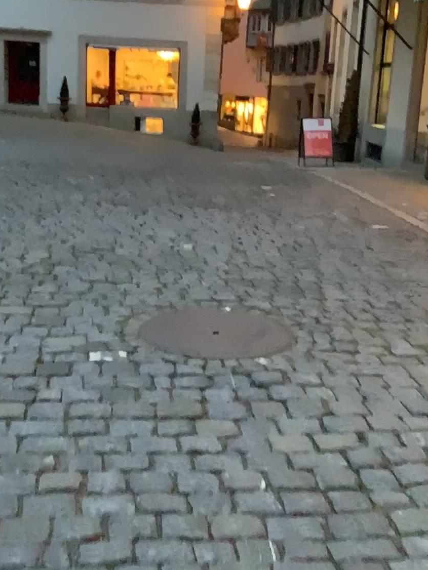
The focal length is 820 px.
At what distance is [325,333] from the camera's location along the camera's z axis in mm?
4145

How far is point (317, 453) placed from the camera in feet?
9.59

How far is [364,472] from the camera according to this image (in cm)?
280

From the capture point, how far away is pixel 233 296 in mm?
4666

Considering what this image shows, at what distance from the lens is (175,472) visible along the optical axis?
273 centimetres

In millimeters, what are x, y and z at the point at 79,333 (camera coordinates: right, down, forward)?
(-641, 234, 3913)

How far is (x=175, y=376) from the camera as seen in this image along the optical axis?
351 centimetres

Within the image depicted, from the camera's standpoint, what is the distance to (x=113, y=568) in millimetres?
2209

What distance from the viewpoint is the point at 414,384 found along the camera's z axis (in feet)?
11.7

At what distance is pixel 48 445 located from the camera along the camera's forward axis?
2.84 m
